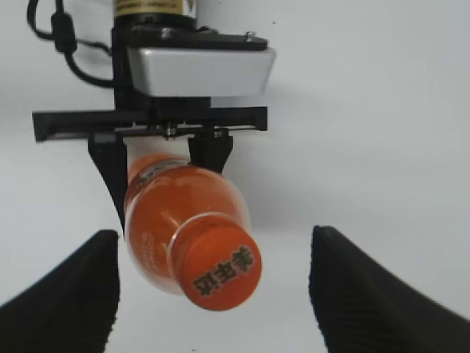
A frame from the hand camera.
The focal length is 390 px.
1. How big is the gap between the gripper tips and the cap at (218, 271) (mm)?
8
